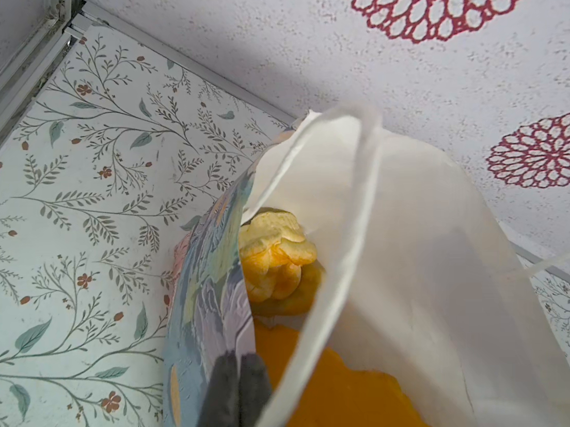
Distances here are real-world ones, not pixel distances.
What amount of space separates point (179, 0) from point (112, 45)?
4.23 inches

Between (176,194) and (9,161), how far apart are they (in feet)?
0.578

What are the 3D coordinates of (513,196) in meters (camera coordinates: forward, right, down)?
(0.680, 0.401, -0.033)

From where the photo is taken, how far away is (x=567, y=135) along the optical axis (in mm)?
547

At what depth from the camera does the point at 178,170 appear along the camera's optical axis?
0.420m

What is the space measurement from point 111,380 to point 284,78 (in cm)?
42.1

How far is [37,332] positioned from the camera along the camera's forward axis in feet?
0.976

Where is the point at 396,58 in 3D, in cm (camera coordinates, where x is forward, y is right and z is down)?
(46.9, 14.6, -19.6)

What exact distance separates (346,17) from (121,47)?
29.9 centimetres

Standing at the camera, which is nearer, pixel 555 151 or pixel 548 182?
pixel 555 151

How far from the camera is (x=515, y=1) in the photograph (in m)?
0.397

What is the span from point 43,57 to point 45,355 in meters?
0.334

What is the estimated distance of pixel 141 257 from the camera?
0.366 metres

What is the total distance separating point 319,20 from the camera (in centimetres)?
43.4

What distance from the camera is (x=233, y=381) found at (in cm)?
8.5

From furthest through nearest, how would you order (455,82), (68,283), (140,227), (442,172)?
(455,82) > (140,227) > (68,283) > (442,172)

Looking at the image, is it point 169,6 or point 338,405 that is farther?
point 169,6

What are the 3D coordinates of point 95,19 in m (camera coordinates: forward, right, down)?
(0.435, -0.267, -0.256)

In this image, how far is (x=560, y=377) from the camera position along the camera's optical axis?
0.216m

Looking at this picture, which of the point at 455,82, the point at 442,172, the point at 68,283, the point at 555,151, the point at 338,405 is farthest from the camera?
the point at 555,151

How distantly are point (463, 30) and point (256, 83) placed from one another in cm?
27.8

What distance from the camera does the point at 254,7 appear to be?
42.7 cm

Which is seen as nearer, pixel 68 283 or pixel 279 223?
pixel 279 223
